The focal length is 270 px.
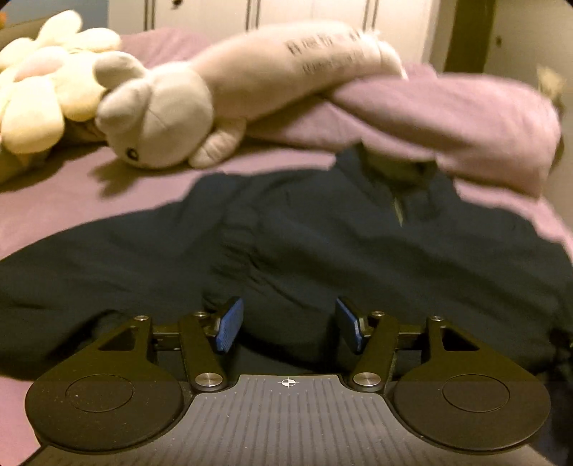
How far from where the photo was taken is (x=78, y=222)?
10.67 inches

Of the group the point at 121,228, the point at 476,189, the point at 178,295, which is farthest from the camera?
the point at 476,189

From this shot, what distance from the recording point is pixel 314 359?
148mm

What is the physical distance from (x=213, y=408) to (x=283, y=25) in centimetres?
51.0

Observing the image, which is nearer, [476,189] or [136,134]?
[136,134]

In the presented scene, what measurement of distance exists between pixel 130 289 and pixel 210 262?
65 mm

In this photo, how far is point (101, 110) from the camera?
0.244 m

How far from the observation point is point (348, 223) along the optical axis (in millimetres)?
250

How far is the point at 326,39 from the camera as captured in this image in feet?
1.178

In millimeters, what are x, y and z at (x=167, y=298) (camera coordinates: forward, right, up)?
(176, -86, -44)

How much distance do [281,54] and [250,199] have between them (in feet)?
0.834

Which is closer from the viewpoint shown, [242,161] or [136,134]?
[136,134]

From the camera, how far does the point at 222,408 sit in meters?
0.051

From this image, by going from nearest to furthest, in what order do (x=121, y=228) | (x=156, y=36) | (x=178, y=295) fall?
1. (x=178, y=295)
2. (x=121, y=228)
3. (x=156, y=36)

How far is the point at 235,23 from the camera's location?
139.6 centimetres

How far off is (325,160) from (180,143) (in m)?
0.228

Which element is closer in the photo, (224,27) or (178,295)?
(178,295)

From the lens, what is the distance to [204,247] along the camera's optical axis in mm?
214

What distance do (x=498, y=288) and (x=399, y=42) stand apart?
196.6cm

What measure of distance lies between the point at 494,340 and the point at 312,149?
38.9 centimetres

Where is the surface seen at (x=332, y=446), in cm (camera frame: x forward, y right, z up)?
(4.1, 0.9, -4.1)

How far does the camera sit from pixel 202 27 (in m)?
1.399

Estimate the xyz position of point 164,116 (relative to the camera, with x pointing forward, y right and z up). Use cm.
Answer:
(31.2, -16.8, 16.4)
